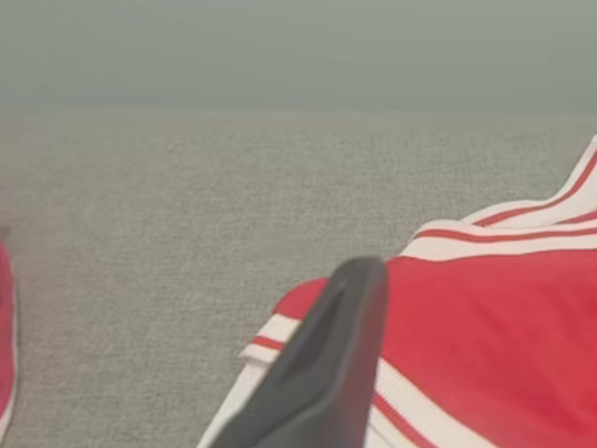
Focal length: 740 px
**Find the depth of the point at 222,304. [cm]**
27 cm.

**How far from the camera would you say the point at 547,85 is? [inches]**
27 in.

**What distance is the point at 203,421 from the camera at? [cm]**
23 cm.

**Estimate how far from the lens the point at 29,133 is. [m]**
0.41 m.

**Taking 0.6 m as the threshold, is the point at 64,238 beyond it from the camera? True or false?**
False.

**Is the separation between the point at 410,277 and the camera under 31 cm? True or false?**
True.

